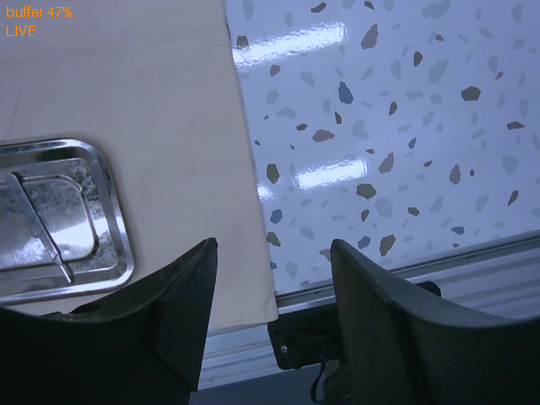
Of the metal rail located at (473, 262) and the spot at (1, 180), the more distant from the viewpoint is the metal rail located at (473, 262).
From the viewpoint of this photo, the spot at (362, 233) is 14.1 inches away.
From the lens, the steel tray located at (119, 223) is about 13.2 inches away.
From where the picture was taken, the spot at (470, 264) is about 14.8 inches away.
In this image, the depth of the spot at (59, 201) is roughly 13.0 inches.
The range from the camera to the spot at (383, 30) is 11.8 inches.
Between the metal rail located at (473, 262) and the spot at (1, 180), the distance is 19.9 inches.
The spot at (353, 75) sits 12.3 inches from the camera.
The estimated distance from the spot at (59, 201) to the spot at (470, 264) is 17.6 inches.
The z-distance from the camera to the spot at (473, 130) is 13.0 inches.
